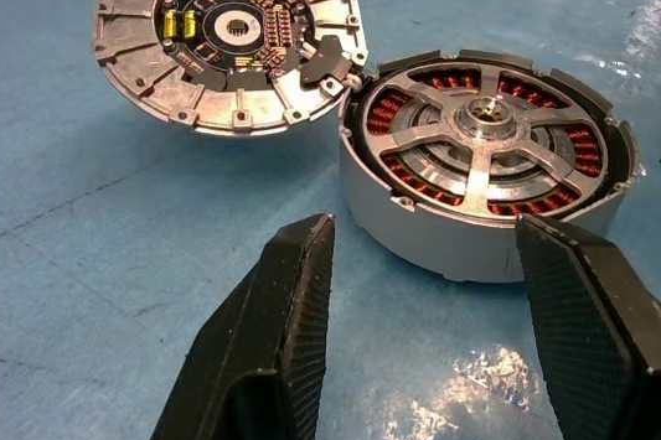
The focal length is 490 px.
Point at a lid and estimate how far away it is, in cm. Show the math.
Pixel: (230, 32)
Endpoints: (96, 20), (363, 39)
Apparent size = sqrt((363 - 96)**2 + (39 - 20)**2) = 268 px
Physical size ~ 9.2 cm
Distance = focal length * physical size / apparent size = 490 * 9.2 / 268 = 16.8 cm
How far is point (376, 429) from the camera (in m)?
0.13
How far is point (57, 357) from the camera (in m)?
0.13
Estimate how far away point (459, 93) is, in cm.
17.9
